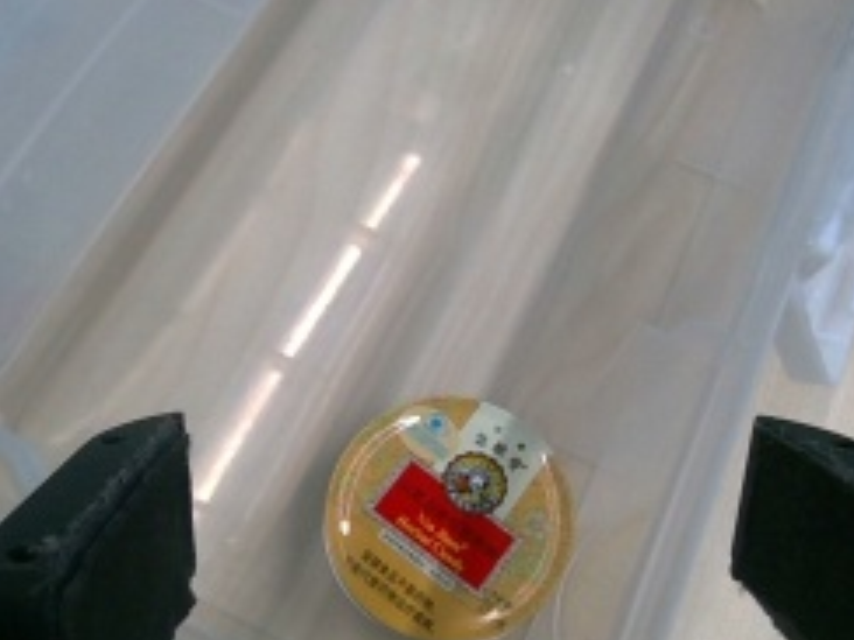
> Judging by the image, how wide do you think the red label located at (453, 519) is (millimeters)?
About 15 millimeters, judging by the image.
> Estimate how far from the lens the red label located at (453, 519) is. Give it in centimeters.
Approximately 21.2 centimeters.
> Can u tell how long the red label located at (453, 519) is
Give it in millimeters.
I'd say 37 millimeters.
